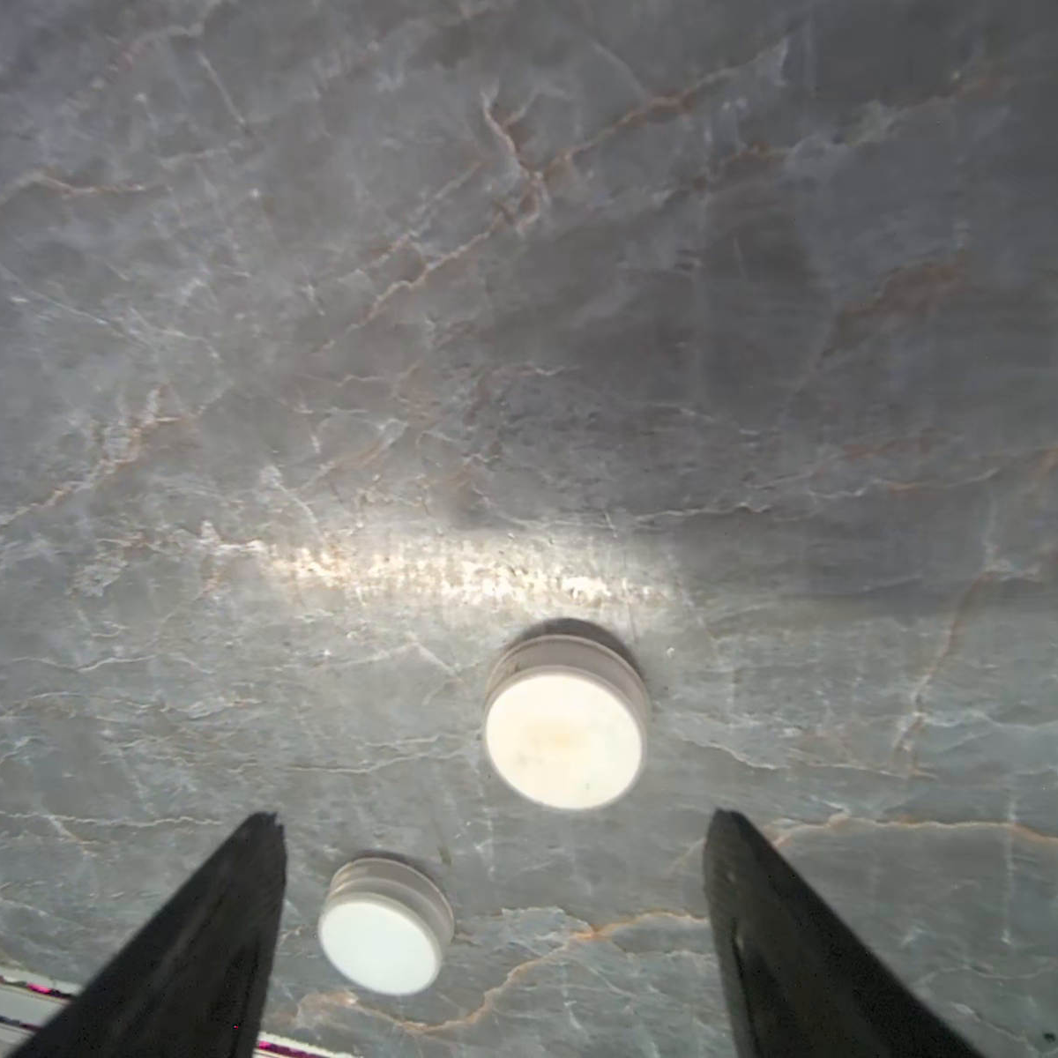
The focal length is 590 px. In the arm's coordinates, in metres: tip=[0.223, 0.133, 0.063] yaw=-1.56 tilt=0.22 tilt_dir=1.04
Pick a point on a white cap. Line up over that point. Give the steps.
White cap: at (569, 699)
Where the gripper would land: (529, 685)
Offset right in the picture ≈ 0.009 m
Offset up in the picture ≈ -0.002 m
Picture right, in the arm's axes = (cos(yaw), sin(yaw)) = (cos(-1.56), sin(-1.56)) = (0.011, -1.000)
Picture up, in the arm's axes = (-sin(yaw), cos(yaw)) = (1.000, 0.011)
Move = offset right × picture right + offset up × picture up = 0.009 × (0.011, -1.000) + (-0.002) × (1.000, 0.011) = (-0.002, -0.009) m
Target = tip + move = (0.223, 0.133) + (-0.002, -0.009) = (0.221, 0.124) m
Length of the move = √((-0.002)² + (-0.009)²) = 0.009 m
Lined up to begin with (within 0.02 m)? 0.009 < 0.02, so yes
